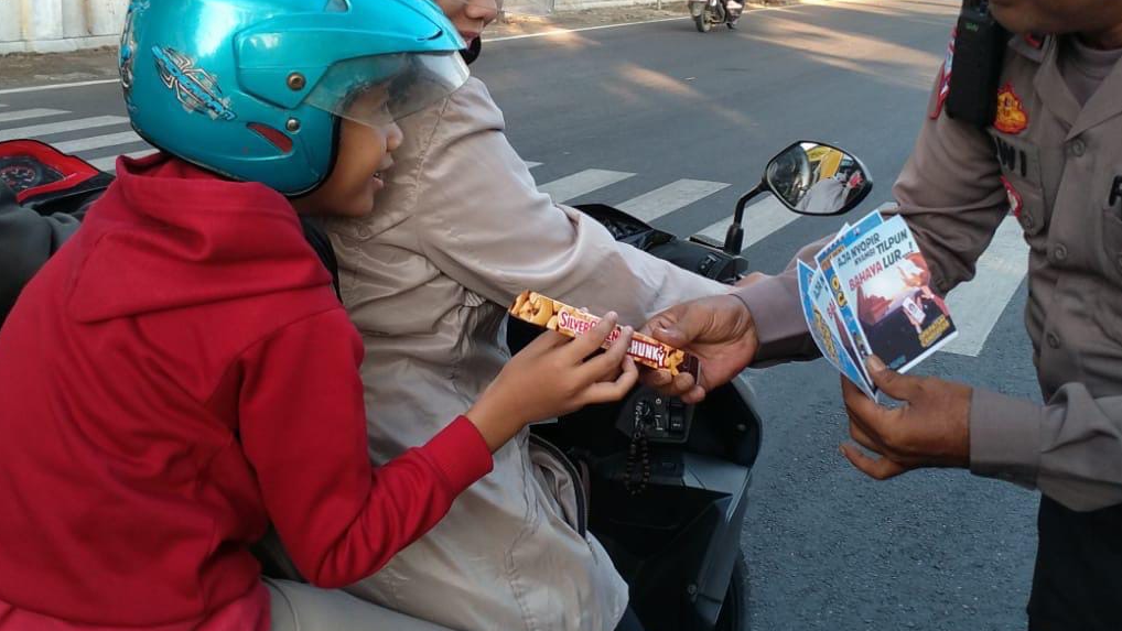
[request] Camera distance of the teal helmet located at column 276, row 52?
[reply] 126.1 cm
